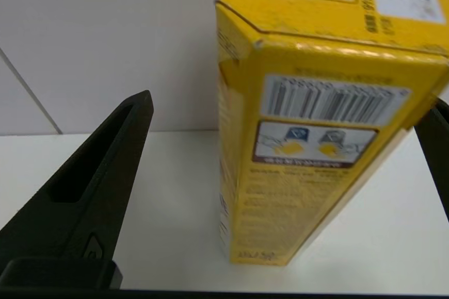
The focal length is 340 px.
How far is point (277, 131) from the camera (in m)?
0.088
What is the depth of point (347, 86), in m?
0.072
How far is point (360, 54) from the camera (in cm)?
6.5
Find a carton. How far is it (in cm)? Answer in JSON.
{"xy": [331, 35], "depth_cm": 6.5}
